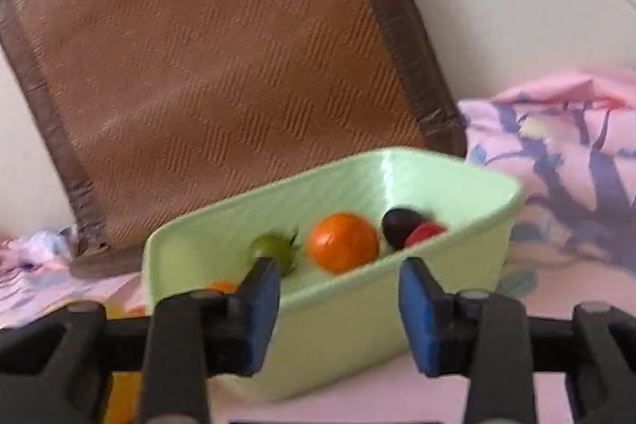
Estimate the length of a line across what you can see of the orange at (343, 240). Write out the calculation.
Physical span ~ 4.0 cm
Endpoints: (307, 255), (375, 229)
Apparent span = sqrt((375 - 307)**2 + (255 - 229)**2) = 73 px
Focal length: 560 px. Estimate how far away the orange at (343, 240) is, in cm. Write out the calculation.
Distance from the camera = focal length * physical span / apparent span = 560 * 4.0 / 73 = 30.7 cm
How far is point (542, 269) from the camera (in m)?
0.260
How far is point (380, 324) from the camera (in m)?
0.216
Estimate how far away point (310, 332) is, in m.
0.203
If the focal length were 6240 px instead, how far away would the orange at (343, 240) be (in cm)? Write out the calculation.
Distance from the camera = focal length * physical span / apparent span = 6240 * 4.0 / 73 = 341.9 cm
